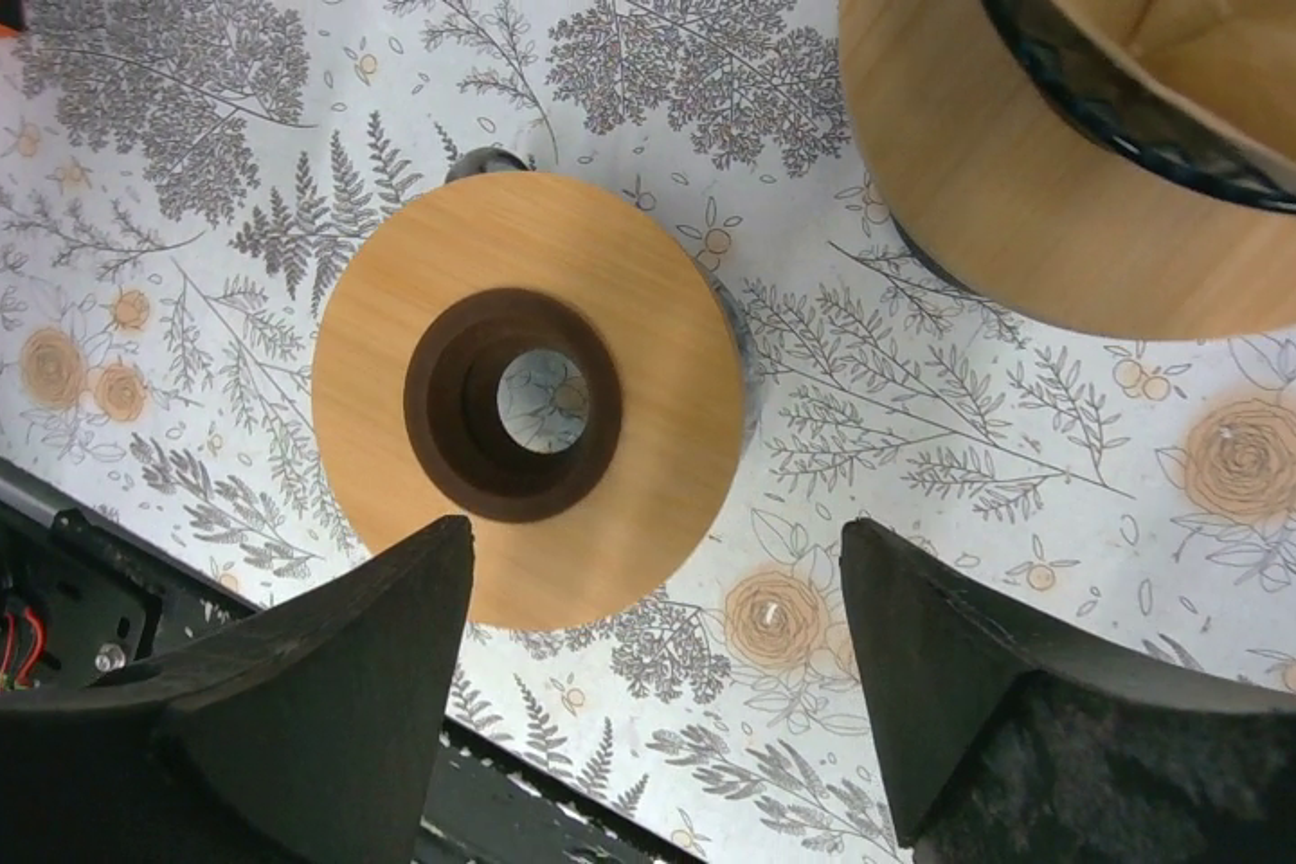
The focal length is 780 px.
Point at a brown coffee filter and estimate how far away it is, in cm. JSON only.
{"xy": [515, 265], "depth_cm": 19.7}
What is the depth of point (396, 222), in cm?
20.4
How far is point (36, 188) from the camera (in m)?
0.36
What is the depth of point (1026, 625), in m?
0.09
